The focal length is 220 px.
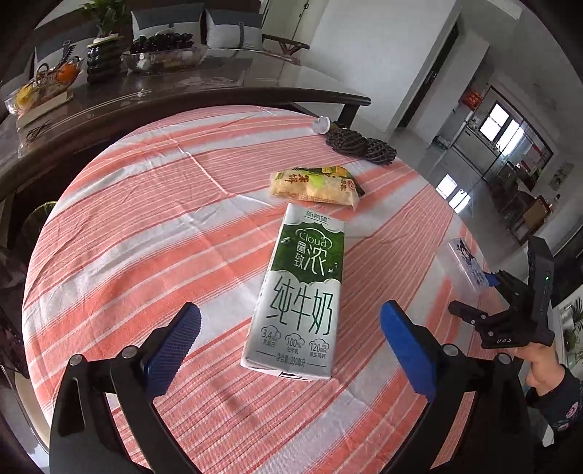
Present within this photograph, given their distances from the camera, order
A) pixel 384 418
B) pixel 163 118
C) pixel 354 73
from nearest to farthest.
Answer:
pixel 384 418, pixel 163 118, pixel 354 73

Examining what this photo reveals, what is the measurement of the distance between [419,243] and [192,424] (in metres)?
0.31

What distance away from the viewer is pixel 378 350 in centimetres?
15.8

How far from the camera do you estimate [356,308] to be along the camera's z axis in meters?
0.18

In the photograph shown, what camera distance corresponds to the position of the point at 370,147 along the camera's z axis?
33.9 centimetres

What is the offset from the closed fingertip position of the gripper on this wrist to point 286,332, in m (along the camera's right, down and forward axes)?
(-0.002, 0.012, -0.018)

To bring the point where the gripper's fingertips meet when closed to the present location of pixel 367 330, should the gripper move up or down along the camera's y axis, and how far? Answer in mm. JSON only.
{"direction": "down", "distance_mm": 36}

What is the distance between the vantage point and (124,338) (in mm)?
107

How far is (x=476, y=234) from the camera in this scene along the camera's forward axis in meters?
1.58

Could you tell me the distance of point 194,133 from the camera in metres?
0.26

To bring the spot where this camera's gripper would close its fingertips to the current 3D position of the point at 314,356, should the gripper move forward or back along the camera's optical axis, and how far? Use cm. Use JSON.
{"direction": "back", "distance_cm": 2.2}

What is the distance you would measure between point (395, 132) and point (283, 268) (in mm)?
2978

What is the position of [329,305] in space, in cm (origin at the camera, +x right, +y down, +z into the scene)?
(2.3, 3.6, 12.8)

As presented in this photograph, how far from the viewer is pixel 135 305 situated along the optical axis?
0.12m

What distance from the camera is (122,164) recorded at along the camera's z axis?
19.0 centimetres

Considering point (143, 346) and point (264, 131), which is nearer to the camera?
point (143, 346)

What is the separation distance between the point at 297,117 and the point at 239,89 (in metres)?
0.13

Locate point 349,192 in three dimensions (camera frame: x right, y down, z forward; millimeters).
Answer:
(58, -51, 212)

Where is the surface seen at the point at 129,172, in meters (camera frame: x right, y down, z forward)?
(-0.177, -0.079, 0.188)

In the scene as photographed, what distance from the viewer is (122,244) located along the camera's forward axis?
144 millimetres

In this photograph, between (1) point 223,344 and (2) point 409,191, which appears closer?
(1) point 223,344

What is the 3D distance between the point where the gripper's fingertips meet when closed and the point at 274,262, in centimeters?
2.6

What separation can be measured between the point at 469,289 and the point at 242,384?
0.906ft

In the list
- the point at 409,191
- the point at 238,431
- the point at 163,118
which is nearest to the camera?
the point at 238,431

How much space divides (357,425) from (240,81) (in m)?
0.57

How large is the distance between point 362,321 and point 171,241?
0.17 meters

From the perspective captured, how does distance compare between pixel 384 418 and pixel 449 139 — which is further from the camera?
pixel 449 139
